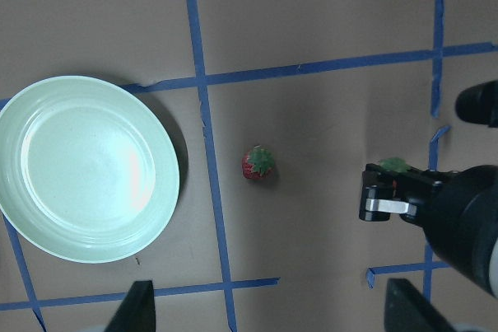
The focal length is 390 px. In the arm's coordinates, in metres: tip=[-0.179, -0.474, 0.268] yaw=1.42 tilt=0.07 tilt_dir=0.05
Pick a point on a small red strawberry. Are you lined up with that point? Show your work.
Small red strawberry: pixel (257, 162)
Going straight down, the gripper lands at: (254, 171)
Error right in the picture ≈ 0.004 m
Error up in the picture ≈ 0.010 m
Picture right, in the arm's axes = (cos(yaw), sin(yaw)) = (cos(1.42), sin(1.42)) = (0.150, 0.989)
Picture up, in the arm's axes = (-sin(yaw), cos(yaw)) = (-0.989, 0.150)
Move = error right * picture right + error up * picture up = 0.004 * (0.150, 0.989) + 0.010 * (-0.989, 0.150) = (-0.009, 0.005) m
Goal = tip + move = (-0.179, -0.474) + (-0.009, 0.005) = (-0.188, -0.469) m
Distance to move = sqrt((-0.009)^2 + 0.005^2) = 0.010 m
Lined up (within 0.02 m)? 0.010 < 0.02, so yes
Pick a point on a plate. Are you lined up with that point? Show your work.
Plate: pixel (83, 175)
Going straight down, the gripper lands at: (254, 171)
Error right in the picture ≈ -0.182 m
Error up in the picture ≈ -0.004 m
Picture right, in the arm's axes = (cos(yaw), sin(yaw)) = (cos(1.42), sin(1.42)) = (0.150, 0.989)
Picture up, in the arm's axes = (-sin(yaw), cos(yaw)) = (-0.989, 0.150)
Move = error right * picture right + error up * picture up = -0.182 * (0.150, 0.989) + (-0.004) * (-0.989, 0.150) = (-0.023, -0.181) m
Goal = tip + move = (-0.179, -0.474) + (-0.023, -0.181) = (-0.202, -0.655) m
Distance to move = sqrt((-0.023)^2 + (-0.181)^2) = 0.182 m
Lined up (within 0.02 m)? 0.182 >= 0.02, so no
